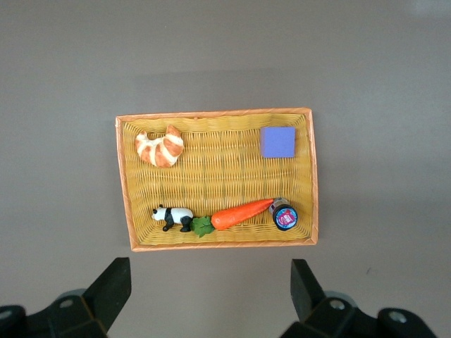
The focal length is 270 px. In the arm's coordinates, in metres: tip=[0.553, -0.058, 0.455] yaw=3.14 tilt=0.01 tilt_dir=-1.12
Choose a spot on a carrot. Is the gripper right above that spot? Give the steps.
Carrot: pixel (226, 218)
Where the gripper would land: (224, 184)
Gap right in the image ≈ 0.002 m
Gap up in the image ≈ -0.070 m
Image right, in the arm's axes = (cos(yaw), sin(yaw)) = (cos(3.14), sin(3.14)) = (-1.000, 0.002)
Image up, in the arm's axes = (-sin(yaw), cos(yaw)) = (-0.002, -1.000)
Move = gap right × image right + gap up × image up = 0.002 × (-1.000, 0.002) + (-0.070) × (-0.002, -1.000) = (-0.002, 0.070) m
Goal = tip + move = (0.553, -0.058) + (-0.002, 0.070) = (0.551, 0.012) m
Distance to move = √((-0.002)² + 0.070²) = 0.070 m
Lined up (within 0.02 m)? 0.070 ≥ 0.02, so no
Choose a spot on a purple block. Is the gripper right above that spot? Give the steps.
Purple block: pixel (276, 139)
Where the gripper would land: (224, 184)
Gap right in the image ≈ 0.106 m
Gap up in the image ≈ 0.096 m
Image right, in the arm's axes = (cos(yaw), sin(yaw)) = (cos(3.14), sin(3.14)) = (-1.000, 0.002)
Image up, in the arm's axes = (-sin(yaw), cos(yaw)) = (-0.002, -1.000)
Move = gap right × image right + gap up × image up = 0.106 × (-1.000, 0.002) + 0.096 × (-0.002, -1.000) = (-0.106, -0.096) m
Goal = tip + move = (0.553, -0.058) + (-0.106, -0.096) = (0.447, -0.154) m
Distance to move = √((-0.106)² + (-0.096)²) = 0.143 m
Lined up (within 0.02 m)? 0.143 ≥ 0.02, so no
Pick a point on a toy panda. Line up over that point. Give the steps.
Toy panda: pixel (173, 215)
Where the gripper would land: (224, 184)
Gap right in the image ≈ -0.114 m
Gap up in the image ≈ -0.060 m
Image right, in the arm's axes = (cos(yaw), sin(yaw)) = (cos(3.14), sin(3.14)) = (-1.000, 0.002)
Image up, in the arm's axes = (-sin(yaw), cos(yaw)) = (-0.002, -1.000)
Move = gap right × image right + gap up × image up = -0.114 × (-1.000, 0.002) + (-0.060) × (-0.002, -1.000) = (0.114, 0.060) m
Goal = tip + move = (0.553, -0.058) + (0.114, 0.060) = (0.667, 0.002) m
Distance to move = √(0.114² + 0.060²) = 0.129 m
Lined up already (within 0.02 m)? 0.129 ≥ 0.02, so no
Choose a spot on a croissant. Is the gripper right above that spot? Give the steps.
Croissant: pixel (162, 151)
Where the gripper would land: (224, 184)
Gap right in the image ≈ -0.125 m
Gap up in the image ≈ 0.077 m
Image right, in the arm's axes = (cos(yaw), sin(yaw)) = (cos(3.14), sin(3.14)) = (-1.000, 0.002)
Image up, in the arm's axes = (-sin(yaw), cos(yaw)) = (-0.002, -1.000)
Move = gap right × image right + gap up × image up = -0.125 × (-1.000, 0.002) + 0.077 × (-0.002, -1.000) = (0.125, -0.077) m
Goal = tip + move = (0.553, -0.058) + (0.125, -0.077) = (0.678, -0.135) m
Distance to move = √(0.125² + (-0.077)²) = 0.147 m
Lined up (within 0.02 m)? 0.147 ≥ 0.02, so no
